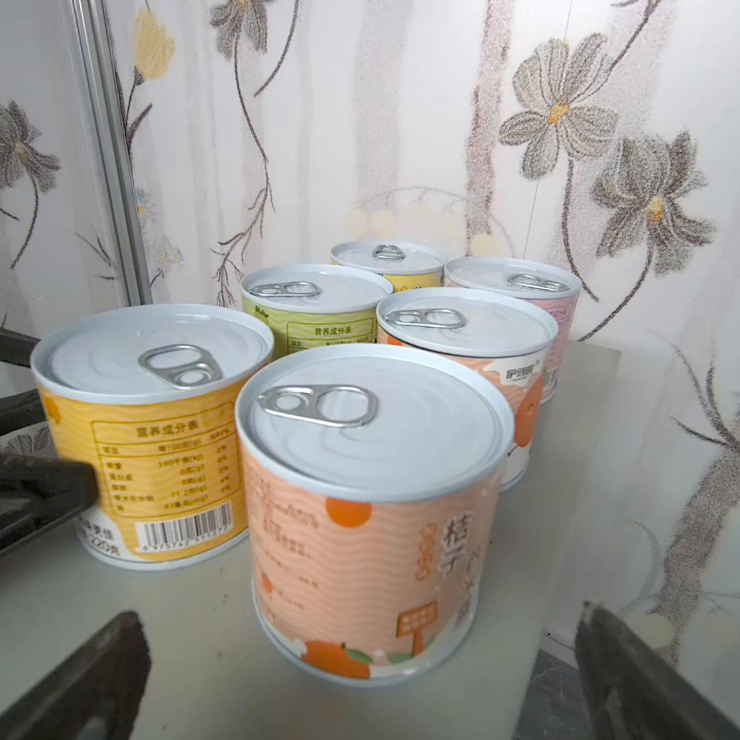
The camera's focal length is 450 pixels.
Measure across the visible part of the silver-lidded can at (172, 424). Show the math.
Physical size ≈ 9.2 cm
Opposite edges: (138, 306), (210, 555)
Apparent size = √((210 - 138)² + (555 - 306)²) = 259 px
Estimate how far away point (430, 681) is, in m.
0.12
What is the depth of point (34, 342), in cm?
16.9
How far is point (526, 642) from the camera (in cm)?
13.3
